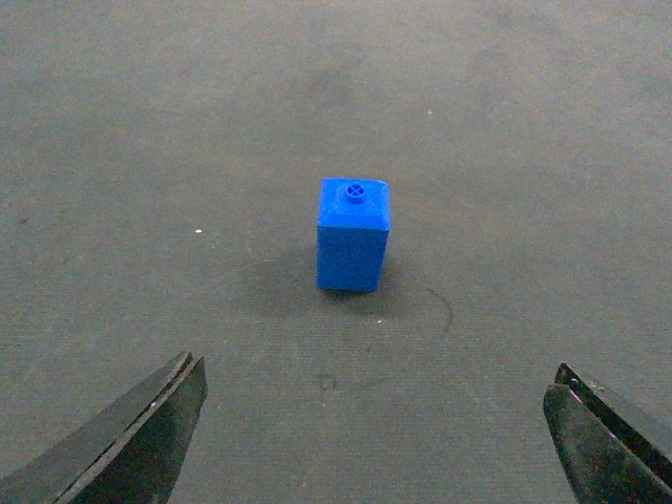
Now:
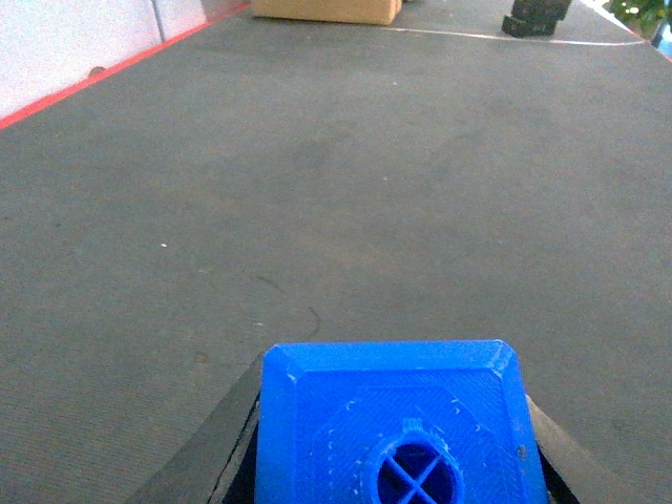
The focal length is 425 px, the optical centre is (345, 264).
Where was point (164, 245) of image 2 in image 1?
[198, 230]
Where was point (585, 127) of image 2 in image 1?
[599, 34]
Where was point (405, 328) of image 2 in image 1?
[547, 298]
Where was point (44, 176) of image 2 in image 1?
out of view
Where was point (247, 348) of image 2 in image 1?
[380, 357]
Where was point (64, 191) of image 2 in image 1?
[13, 169]
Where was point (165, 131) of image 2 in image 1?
[120, 71]
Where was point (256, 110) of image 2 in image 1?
[228, 35]
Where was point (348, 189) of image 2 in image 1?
[392, 129]
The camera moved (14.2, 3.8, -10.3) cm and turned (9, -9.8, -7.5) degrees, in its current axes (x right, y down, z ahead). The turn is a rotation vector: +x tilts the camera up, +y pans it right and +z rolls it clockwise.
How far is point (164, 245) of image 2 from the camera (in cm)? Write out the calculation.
In image 1: (198, 230)
Lens distortion: small
Without the rotation = (198, 230) rotated by (-9, 9.8, 7.5) degrees = (277, 283)
Disparity in x = 277 - 164 = 113 px
Pixels from centre = 277 - 345 = -68 px
Depth = (focal length * move right - pixels from centre * move ahead) / disparity = (425 * 14.2 - (-68) * (-10.3)) / 113 = (6035 - 700.4) / 113 = 5334.6 / 113 = 47.2 cm
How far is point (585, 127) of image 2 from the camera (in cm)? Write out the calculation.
In image 1: (599, 34)
Lens distortion: small
Without the rotation = (599, 34) rotated by (-9, 9.8, 7.5) degrees = (714, 132)
Disparity in x = 714 - 585 = 129 px
Pixels from centre = 714 - 345 = 369 px
Depth = (focal length * move right - pixels from centre * move ahead) / disparity = (425 * 14.2 - 369 * (-10.3)) / 129 = (6035 - (-3800.7)) / 129 = 9835.7 / 129 = 76.2 cm
